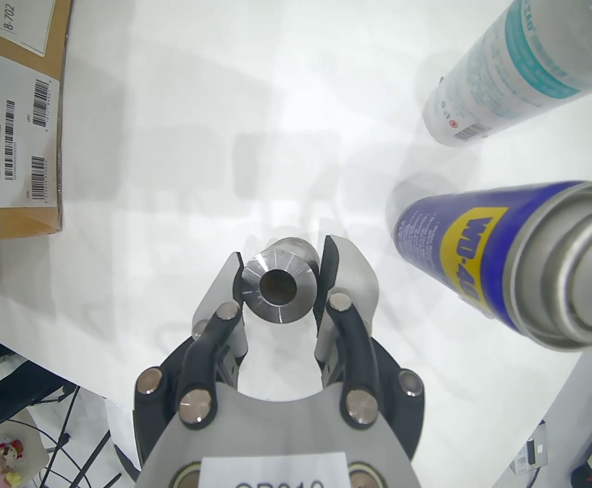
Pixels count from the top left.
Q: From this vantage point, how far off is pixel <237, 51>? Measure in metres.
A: 0.139 metres.
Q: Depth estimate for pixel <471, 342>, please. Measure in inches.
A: 5.8 inches.
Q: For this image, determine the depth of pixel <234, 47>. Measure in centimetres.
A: 13.8 centimetres.
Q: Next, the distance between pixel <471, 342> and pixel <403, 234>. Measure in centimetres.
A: 9.5 centimetres.
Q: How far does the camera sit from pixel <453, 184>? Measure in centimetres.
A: 13.3 centimetres.
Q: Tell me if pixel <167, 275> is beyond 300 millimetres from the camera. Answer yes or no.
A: No.
